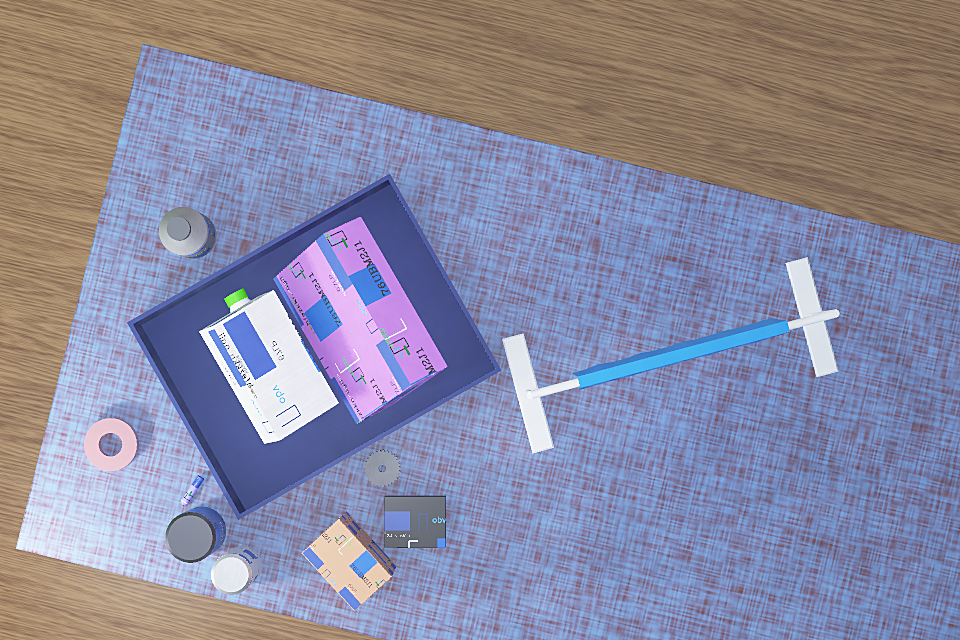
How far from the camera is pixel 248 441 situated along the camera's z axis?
2950 mm

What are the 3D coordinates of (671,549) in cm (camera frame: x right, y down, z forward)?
(25.9, 31.1, 294.9)

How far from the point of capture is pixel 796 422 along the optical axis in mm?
2953

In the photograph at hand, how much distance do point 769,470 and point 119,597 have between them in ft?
4.664

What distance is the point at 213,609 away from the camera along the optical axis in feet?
12.734

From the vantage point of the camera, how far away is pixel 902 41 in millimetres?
3902

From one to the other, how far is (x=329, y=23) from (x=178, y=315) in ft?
3.591

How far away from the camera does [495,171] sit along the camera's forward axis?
2961 millimetres

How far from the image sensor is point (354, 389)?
2867mm

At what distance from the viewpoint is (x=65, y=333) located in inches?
153.25

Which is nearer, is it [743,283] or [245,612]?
[743,283]

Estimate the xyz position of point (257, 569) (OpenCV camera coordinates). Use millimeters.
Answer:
(-295, 331, 2889)

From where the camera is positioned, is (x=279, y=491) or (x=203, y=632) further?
(x=203, y=632)

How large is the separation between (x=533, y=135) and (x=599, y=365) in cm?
111.8

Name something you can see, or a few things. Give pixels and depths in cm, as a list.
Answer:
- can (236,570): 281.6 cm

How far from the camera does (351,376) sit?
2860 mm

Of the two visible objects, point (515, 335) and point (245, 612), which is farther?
point (245, 612)

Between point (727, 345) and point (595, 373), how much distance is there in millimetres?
170
